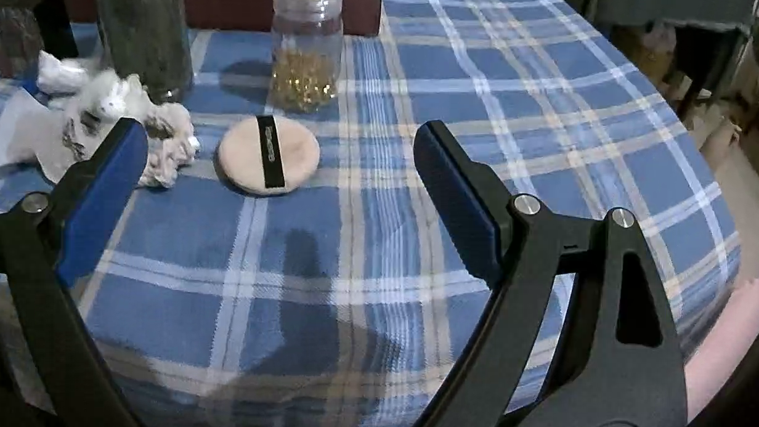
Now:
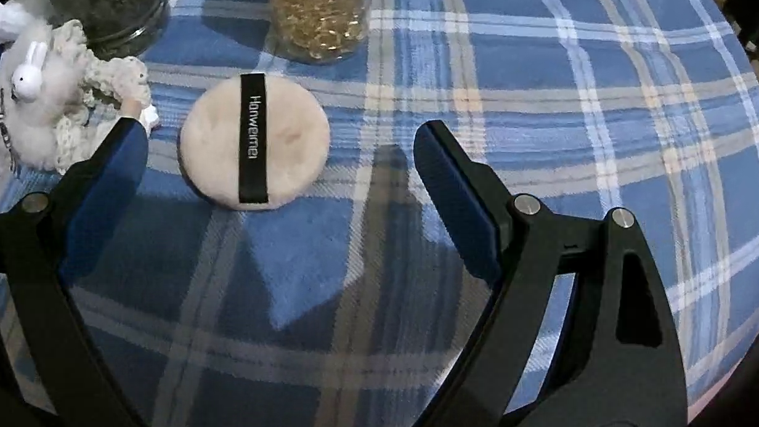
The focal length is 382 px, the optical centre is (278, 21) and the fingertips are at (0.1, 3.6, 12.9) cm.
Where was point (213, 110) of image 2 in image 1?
[240, 135]
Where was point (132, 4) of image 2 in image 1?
[174, 69]
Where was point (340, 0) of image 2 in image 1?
[321, 70]
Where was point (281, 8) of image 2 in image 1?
[281, 75]
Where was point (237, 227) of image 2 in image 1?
[263, 205]
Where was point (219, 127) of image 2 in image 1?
[246, 144]
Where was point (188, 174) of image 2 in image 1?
[226, 173]
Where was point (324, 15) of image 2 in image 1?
[310, 79]
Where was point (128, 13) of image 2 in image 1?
[170, 75]
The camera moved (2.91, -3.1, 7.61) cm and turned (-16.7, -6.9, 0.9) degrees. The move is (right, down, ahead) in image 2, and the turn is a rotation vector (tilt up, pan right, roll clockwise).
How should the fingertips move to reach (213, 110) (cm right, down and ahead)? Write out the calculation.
In image 1: (240, 135)
Lens distortion: small
Corrected for the turn = (240, 135) rotated by (16.7, 6.9, -0.9) degrees = (288, 20)
Parallax in y = 20 - 110 = -90 px
Pixels from centre = 20 - 21 = -1 px
Depth = (focal length * move down - pixels from centre * move ahead) / parallax = (382 * (-3.1) - (-1) * 7.61) / (-90) = (-1184.2 - (-7.61)) / (-90) = -1176.59 / (-90) = 13.1 cm
Right of the camera = (x - centre x) * depth / focal length = (213 - 278) * 13.1 / 382 = -2.2 cm
Down from the camera = (y - centre y) * depth / focal length = (110 - 21) * 13.1 / 382 = 3.1 cm
From the fingertips = (right, down, depth) - fingertips = (-2.2, 3.1, 13.1) - (0.1, 3.6, 12.9) = (-2.3, -0.5, 0.2) cm
Is that point where the fingertips would close? maybe
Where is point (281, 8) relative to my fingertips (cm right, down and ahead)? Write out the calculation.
In image 1: (281, 75)
Lens distortion: small
Corrected for the turn = (281, 75) rotated by (16.7, 6.9, -0.9) degrees = (328, -38)
Parallax in x = 328 - 281 = 47 px
Pixels from centre = 328 - 278 = 50 px
Depth = (focal length * move right - pixels from centre * move ahead) / parallax = (382 * 2.91 - 50 * 7.61) / 47 = (1111.62 - 380.5) / 47 = 731.12 / 47 = 15.6 cm
Right of the camera = (x - centre x) * depth / focal length = (281 - 278) * 15.6 / 382 = 0.1 cm
Down from the camera = (y - centre y) * depth / focal length = (8 - 21) * 15.6 / 382 = -0.5 cm
From the fingertips = (right, down, depth) - fingertips = (0.1, -0.5, 15.6) - (0.1, 3.6, 12.9) = (0.0, -4.1, 2.7) cm
Is that point where the fingertips would close? no
